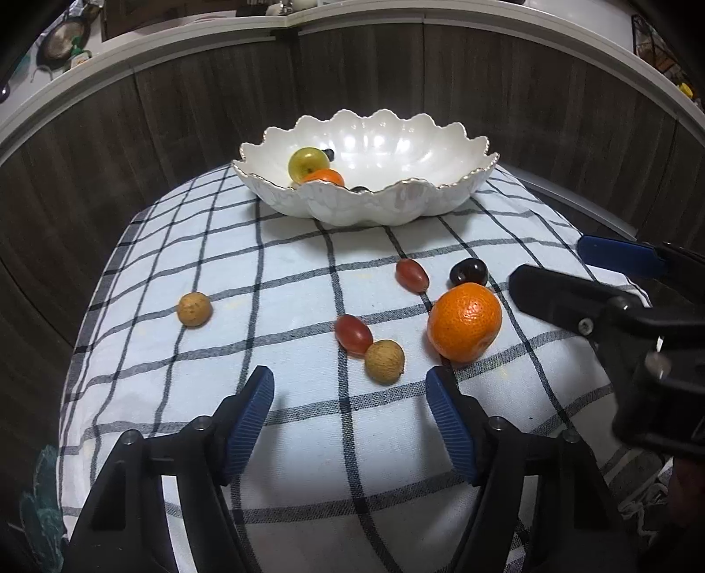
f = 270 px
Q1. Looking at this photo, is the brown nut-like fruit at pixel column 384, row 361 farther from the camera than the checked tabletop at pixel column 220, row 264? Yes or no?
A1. No.

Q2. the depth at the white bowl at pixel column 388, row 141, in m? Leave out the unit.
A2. 0.348

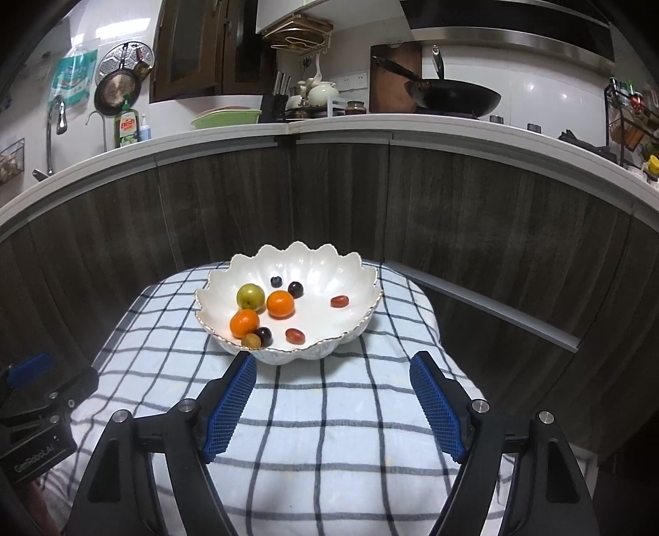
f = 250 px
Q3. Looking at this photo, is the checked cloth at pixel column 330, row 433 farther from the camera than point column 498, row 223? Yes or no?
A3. No.

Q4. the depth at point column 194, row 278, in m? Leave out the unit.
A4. 0.518

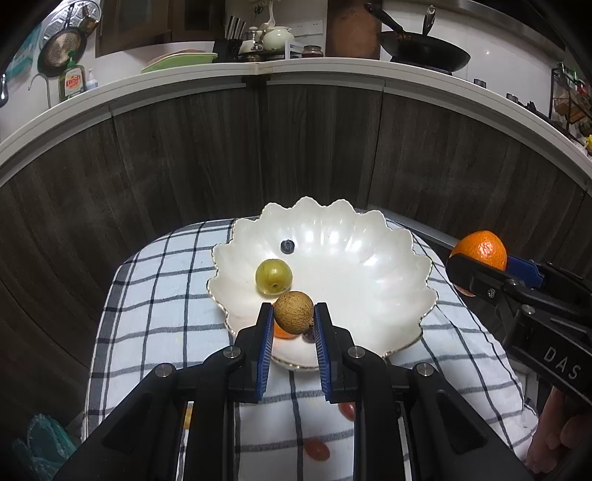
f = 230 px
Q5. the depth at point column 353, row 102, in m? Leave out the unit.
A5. 0.456

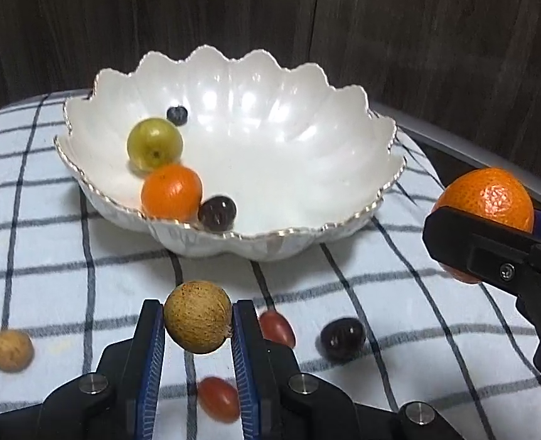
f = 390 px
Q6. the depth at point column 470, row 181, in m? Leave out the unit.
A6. 0.128

